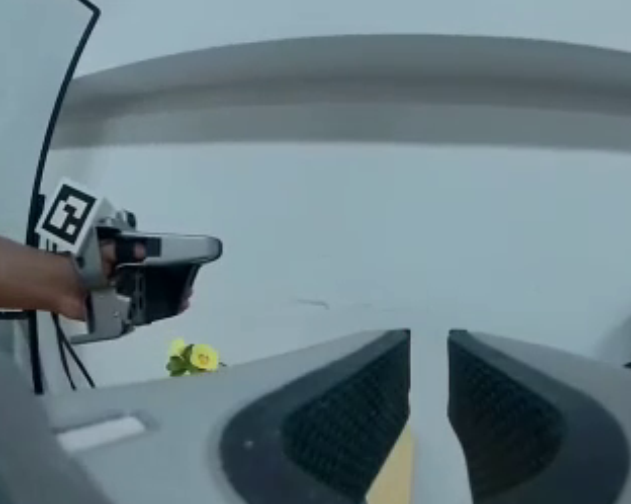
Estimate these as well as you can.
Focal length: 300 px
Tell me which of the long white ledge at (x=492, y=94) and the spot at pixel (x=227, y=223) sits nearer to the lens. The long white ledge at (x=492, y=94).
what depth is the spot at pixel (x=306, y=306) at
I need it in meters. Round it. 0.66 m.
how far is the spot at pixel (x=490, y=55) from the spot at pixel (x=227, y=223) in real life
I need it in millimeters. 667 mm.
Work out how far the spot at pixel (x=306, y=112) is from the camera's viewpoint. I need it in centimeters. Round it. 67 cm.
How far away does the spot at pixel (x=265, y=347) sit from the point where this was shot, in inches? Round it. 27 in.
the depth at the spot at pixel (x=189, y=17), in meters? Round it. 0.62 m.
